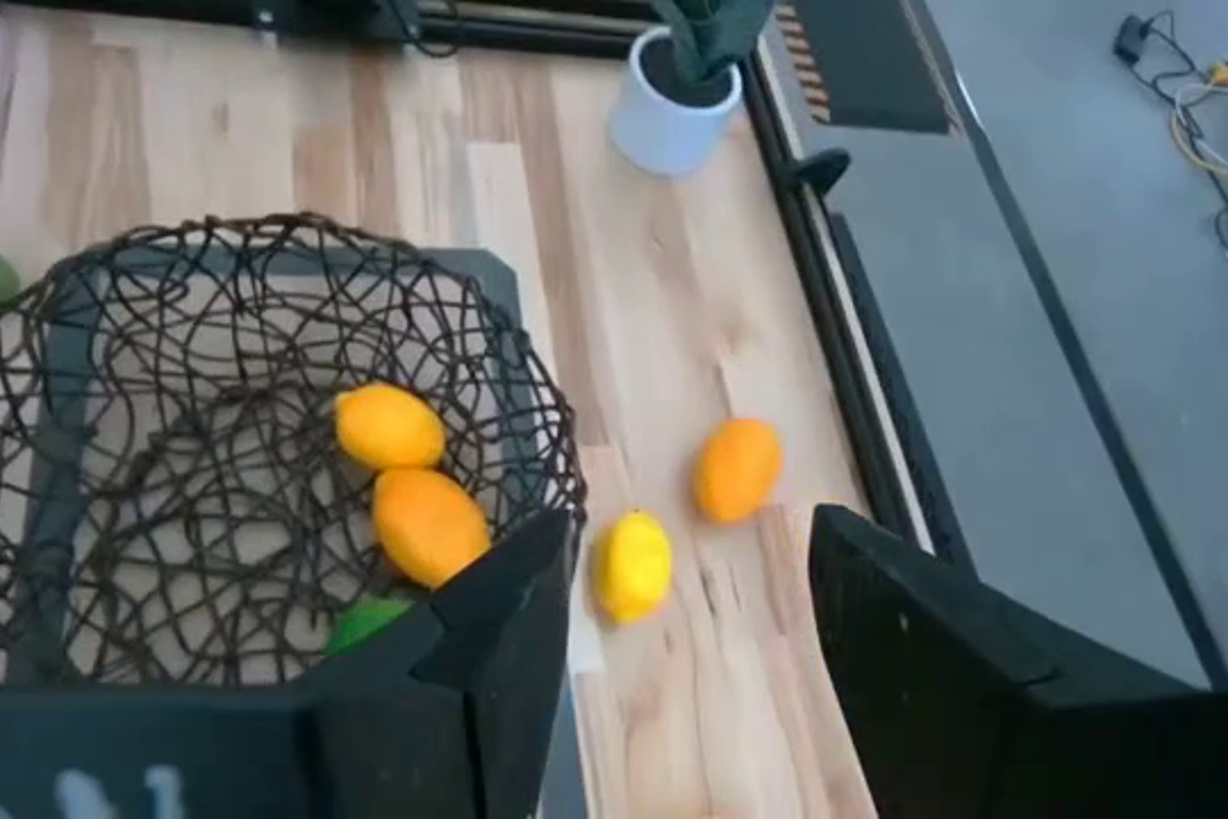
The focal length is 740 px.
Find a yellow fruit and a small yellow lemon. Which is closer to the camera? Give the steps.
Yellow fruit: pixel (433, 526), depth ≈ 41.3 cm
Small yellow lemon: pixel (635, 549), depth ≈ 46.1 cm
Comparison: 41.3 < 46.1
Answer: yellow fruit
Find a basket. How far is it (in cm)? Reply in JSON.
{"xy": [128, 538], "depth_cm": 42.1}
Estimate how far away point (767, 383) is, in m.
0.590
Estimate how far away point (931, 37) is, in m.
2.381
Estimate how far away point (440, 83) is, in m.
0.620
